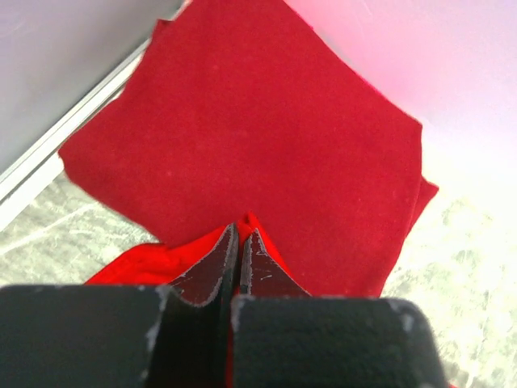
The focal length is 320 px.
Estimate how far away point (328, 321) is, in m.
0.032
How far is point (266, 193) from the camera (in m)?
0.231
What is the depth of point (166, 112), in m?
0.222
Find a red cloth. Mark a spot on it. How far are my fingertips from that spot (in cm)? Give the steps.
Where the fingertips would meet: pixel (244, 233), depth: about 14.9 cm
Red cloth: pixel (239, 117), depth: about 23.8 cm
Forward = object depth - fingertip depth = 23.8 - 14.9 = 8.9 cm
Right of the fingertips: about -0.7 cm
Down from the fingertips: about -7.7 cm
Total distance = sqrt(forward^2 + right^2 + down^2) = sqrt(8.9^2 + (-0.7)^2 + (-7.7)^2) = 11.8 cm
